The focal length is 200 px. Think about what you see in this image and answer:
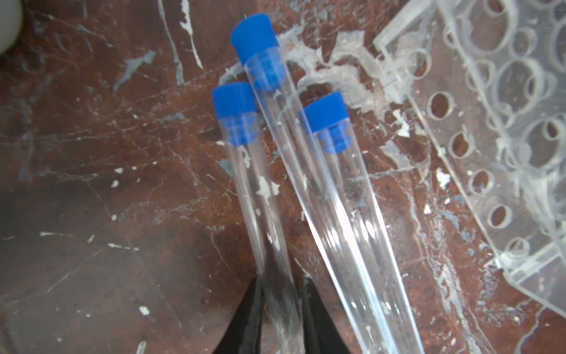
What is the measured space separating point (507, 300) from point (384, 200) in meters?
0.088

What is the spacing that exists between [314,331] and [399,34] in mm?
111

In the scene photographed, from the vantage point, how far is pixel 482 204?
9.5cm

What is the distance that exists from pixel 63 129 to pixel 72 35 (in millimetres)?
35

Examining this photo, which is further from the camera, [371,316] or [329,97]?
[371,316]

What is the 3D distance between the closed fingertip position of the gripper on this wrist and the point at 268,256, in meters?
0.016

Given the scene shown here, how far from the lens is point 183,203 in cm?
9.0

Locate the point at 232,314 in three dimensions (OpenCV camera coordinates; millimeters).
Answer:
(-25, 65, 99)

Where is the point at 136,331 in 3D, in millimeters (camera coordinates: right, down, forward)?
(-72, 72, 98)

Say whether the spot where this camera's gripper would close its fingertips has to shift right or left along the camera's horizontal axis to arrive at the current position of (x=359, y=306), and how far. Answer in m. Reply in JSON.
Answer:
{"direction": "right", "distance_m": 0.041}

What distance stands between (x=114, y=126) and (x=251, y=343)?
0.315 ft

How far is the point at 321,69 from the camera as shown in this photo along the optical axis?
8.4 cm

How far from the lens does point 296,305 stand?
0.099 m

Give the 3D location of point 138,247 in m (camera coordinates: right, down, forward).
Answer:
(-0.066, 0.031, 0.092)

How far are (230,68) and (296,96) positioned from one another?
30mm

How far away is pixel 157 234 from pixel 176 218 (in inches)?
0.46

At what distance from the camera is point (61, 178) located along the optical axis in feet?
0.283

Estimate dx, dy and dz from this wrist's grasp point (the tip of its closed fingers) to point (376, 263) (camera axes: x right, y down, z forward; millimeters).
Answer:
(48, -11, 4)

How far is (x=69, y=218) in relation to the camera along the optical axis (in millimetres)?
89

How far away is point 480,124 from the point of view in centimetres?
8.9

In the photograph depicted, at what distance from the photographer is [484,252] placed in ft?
0.329

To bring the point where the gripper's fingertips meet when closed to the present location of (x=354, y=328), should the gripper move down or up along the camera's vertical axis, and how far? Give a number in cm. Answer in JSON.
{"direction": "down", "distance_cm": 2.3}

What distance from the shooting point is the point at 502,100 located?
88mm
